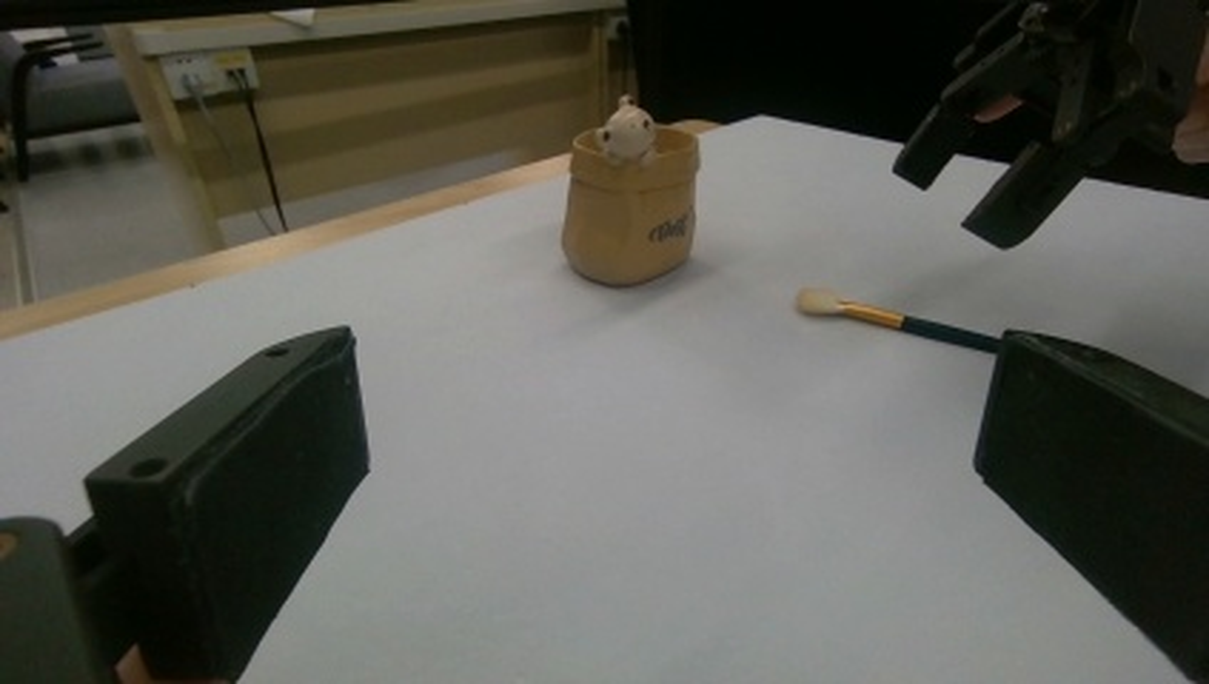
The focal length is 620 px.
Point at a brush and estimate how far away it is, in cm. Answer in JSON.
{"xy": [888, 317], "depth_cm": 32.9}
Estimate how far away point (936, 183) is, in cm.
50.3
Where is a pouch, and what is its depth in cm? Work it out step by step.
Position in the image: (628, 215)
Edges: (567, 202), (695, 207)
Apparent size = √((695 - 567)² + (207 - 202)²) = 128 px
True size ≈ 7.7 cm
Distance from the camera = focal length × true size / apparent size = 620 × 7.7 / 128 = 37.3 cm
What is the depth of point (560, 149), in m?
1.935
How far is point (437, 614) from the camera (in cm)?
19.7
